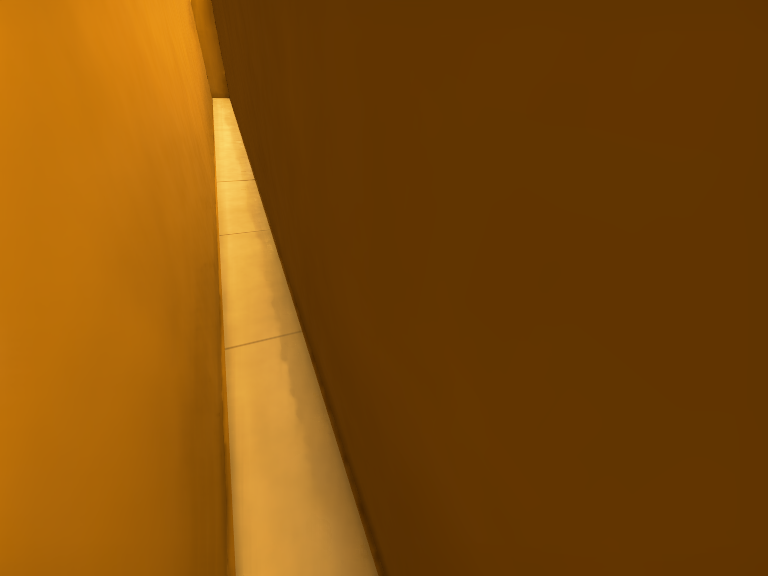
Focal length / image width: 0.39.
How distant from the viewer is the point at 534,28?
0.089 m

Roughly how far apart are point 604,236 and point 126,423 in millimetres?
327

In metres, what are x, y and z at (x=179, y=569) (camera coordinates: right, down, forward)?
(-0.185, 0.255, 0.286)

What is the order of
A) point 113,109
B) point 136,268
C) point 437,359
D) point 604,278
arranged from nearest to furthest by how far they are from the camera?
1. point 604,278
2. point 437,359
3. point 136,268
4. point 113,109

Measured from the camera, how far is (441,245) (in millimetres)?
154

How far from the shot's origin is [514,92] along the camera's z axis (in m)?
0.100

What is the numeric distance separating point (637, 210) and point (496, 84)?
63mm

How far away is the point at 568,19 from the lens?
0.264ft

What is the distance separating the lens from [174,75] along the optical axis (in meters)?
0.920

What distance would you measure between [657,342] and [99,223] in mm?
369

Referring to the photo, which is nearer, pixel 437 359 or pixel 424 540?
pixel 437 359

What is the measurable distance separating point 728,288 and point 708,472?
43 millimetres

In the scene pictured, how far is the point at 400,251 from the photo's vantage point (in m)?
0.199

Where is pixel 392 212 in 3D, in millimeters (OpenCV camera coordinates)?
(5, -48, 199)

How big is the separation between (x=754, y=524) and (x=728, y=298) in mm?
48

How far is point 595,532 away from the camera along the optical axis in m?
0.103

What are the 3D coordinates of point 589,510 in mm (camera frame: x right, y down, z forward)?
(67, 73, 103)

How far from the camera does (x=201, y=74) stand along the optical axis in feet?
8.113

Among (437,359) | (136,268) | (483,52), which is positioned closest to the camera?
(483,52)

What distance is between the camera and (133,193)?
0.368 meters

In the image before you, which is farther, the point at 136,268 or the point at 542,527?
the point at 136,268

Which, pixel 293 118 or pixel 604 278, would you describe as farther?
pixel 293 118

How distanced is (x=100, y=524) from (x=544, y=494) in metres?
0.251
